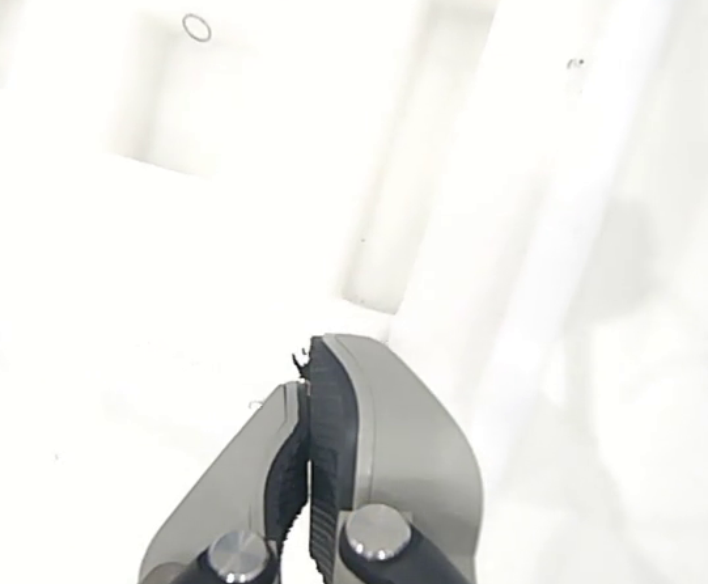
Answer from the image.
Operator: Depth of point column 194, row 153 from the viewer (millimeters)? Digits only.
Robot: 223
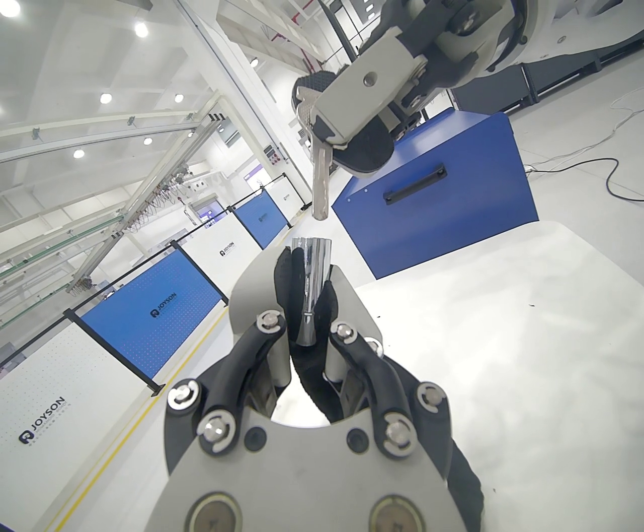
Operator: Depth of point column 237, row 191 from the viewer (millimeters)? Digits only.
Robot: 7132
